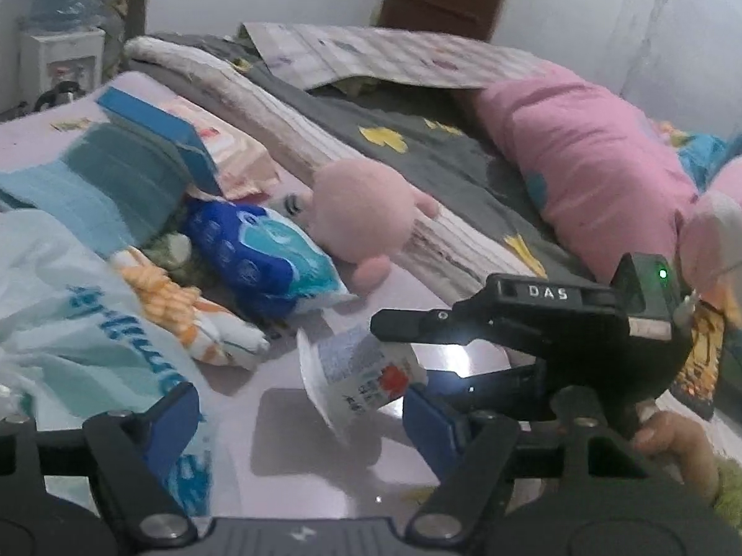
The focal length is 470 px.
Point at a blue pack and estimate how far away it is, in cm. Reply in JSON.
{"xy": [260, 258], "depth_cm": 30.8}
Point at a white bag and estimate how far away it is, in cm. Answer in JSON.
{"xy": [6, 307], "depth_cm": 17.2}
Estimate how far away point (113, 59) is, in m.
1.527
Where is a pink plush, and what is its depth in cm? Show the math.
Position in the image: (360, 214)
Opposite edges: (326, 164), (398, 252)
Apparent span = sqrt((398 - 326)**2 + (252 - 164)**2) = 114 px
Actual span ~ 9.6 cm
Depth = focal length * actual span / apparent span = 470 * 9.6 / 114 = 39.6 cm
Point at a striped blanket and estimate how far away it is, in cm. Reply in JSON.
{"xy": [298, 134], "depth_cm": 49.9}
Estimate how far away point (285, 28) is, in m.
0.781
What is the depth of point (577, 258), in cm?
47.2
